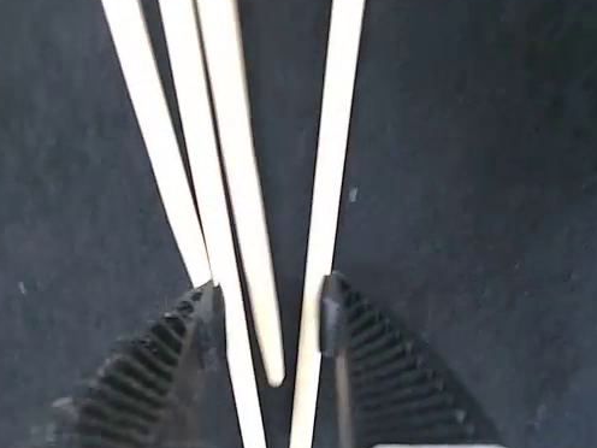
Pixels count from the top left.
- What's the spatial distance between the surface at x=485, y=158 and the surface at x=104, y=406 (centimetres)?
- around 9.5 centimetres
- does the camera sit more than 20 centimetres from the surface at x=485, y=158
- no
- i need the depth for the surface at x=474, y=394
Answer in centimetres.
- around 15.3 centimetres
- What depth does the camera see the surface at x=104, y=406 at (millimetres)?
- around 89 millimetres
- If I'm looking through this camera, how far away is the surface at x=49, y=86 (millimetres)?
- around 106 millimetres
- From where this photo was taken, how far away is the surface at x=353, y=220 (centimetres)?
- around 12.8 centimetres
